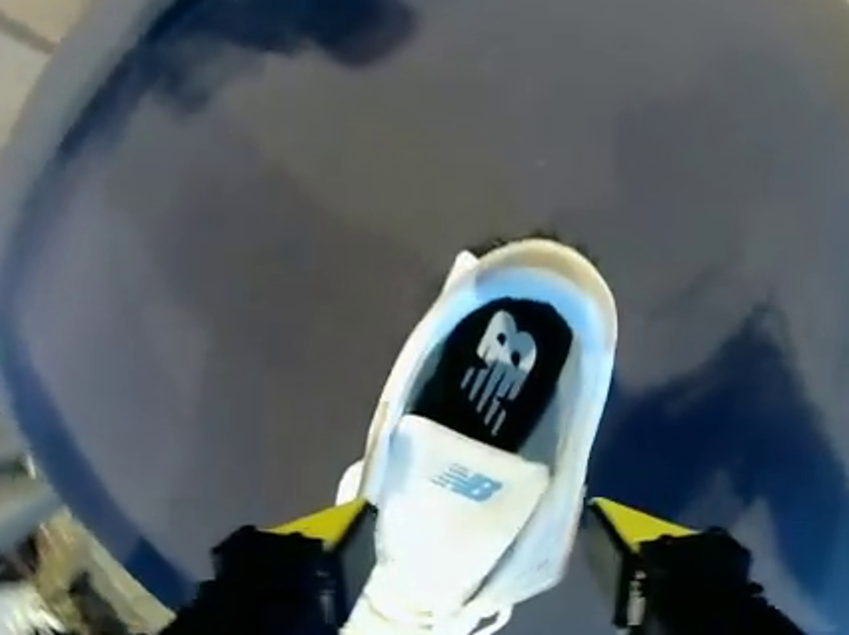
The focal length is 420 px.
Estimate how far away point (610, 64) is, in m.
0.238
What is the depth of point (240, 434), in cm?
25.5
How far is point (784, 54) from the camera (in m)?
0.234
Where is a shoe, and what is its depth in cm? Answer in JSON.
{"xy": [470, 472], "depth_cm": 16.0}
